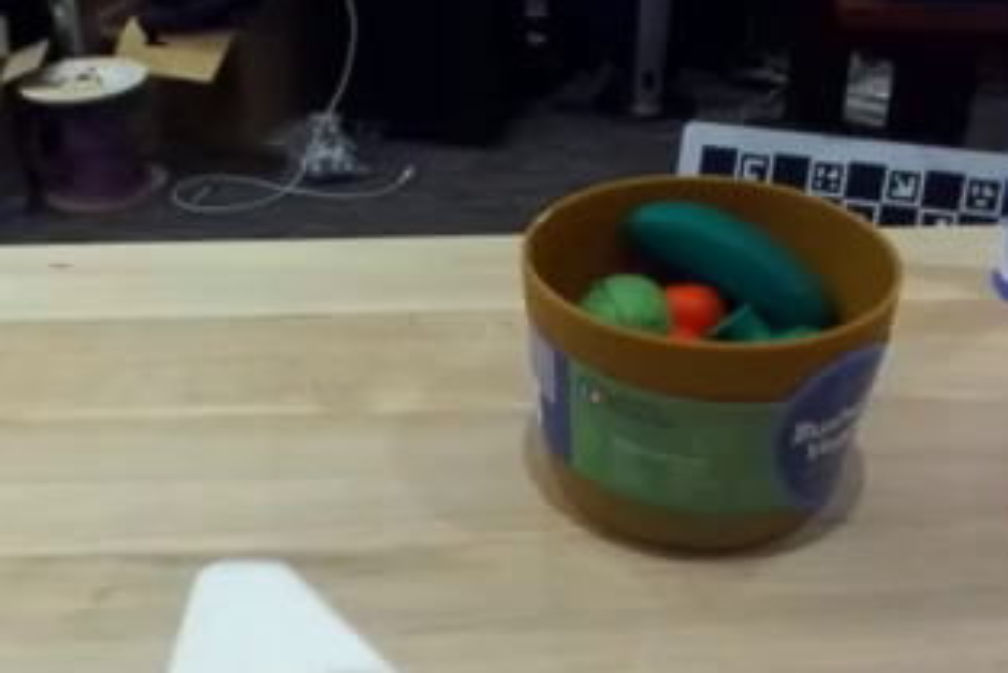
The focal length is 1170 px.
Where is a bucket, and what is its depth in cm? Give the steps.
Pixel: (694, 426)
Endpoints: (532, 363), (877, 363)
Apparent size = 877 - 532 = 345 px
Physical size ≈ 12.3 cm
Depth = focal length * physical size / apparent size = 1170 * 12.3 / 345 = 41.7 cm
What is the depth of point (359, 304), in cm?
63.7
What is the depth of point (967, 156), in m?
1.686
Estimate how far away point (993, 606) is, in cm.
41.8
